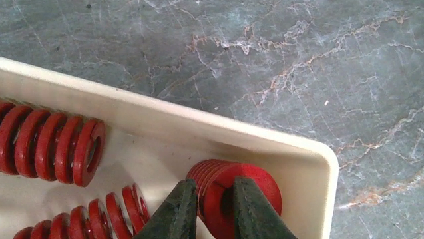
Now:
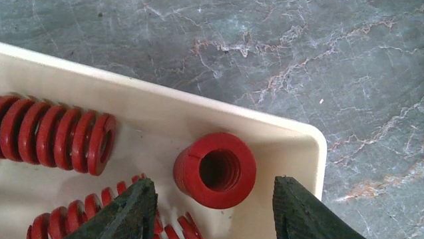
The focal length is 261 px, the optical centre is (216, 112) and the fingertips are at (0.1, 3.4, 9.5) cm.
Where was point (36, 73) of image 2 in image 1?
[13, 80]
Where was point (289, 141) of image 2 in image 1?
[296, 155]
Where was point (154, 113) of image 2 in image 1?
[147, 122]
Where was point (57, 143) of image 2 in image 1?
[38, 153]
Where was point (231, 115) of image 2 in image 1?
[233, 132]
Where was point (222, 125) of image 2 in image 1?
[224, 138]
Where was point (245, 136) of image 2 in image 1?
[249, 148]
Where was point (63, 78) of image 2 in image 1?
[43, 87]
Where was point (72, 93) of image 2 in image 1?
[55, 99]
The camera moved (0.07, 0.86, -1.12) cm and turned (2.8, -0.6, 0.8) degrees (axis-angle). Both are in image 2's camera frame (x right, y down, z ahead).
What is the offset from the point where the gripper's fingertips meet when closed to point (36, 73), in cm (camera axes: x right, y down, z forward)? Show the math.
Same point in image 1: (13, 80)
Lens distortion: small
With the camera's turn undone = (13, 80) rotated by (-2.8, 0.6, -0.8) degrees = (18, 96)
Parallax in y = 96 − 73 = 23 px
Pixels from centre = 96 − 112 = -16 px
Depth = (focal length × move down − pixels from centre × move ahead) ÷ parallax = (261 × 0.86 − (-16) × (-1.12)) ÷ 23 = (224.46 − 17.92) ÷ 23 = 206.54 ÷ 23 = 9.0 cm
Right of the camera = (x − centre x) × depth ÷ focal length = (36 − 216) × 9.0 ÷ 261 = -6.2 cm
Down from the camera = (y − centre y) × depth ÷ focal length = (73 − 112) × 9.0 ÷ 261 = -1.3 cm
From the fingertips = (right, down, depth) − fingertips = (-6.2, -1.3, 9.0) − (0.1, 3.4, 9.5) = (-6.3, -4.7, -0.5) cm
Between the fingers? no
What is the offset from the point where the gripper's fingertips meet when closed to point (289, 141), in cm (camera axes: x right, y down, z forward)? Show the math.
Same point in image 1: (296, 155)
Lens distortion: small
With the camera's turn undone = (296, 155) rotated by (-2.8, 0.6, -0.8) degrees = (300, 167)
Parallax in y = 167 − 141 = 26 px
Pixels from centre = 167 − 112 = 55 px
Depth = (focal length × move down − pixels from centre × move ahead) ÷ parallax = (261 × 0.86 − 55 × (-1.12)) ÷ 26 = (224.46 − (-61.6)) ÷ 26 = 286.06 ÷ 26 = 11.0 cm
Right of the camera = (x − centre x) × depth ÷ focal length = (289 − 216) × 11.0 ÷ 261 = 3.1 cm
Down from the camera = (y − centre y) × depth ÷ focal length = (141 − 112) × 11.0 ÷ 261 = 1.2 cm
From the fingertips = (right, down, depth) − fingertips = (3.1, 1.2, 11.0) − (0.1, 3.4, 9.5) = (3.0, -2.2, 1.5) cm
Between the fingers? no
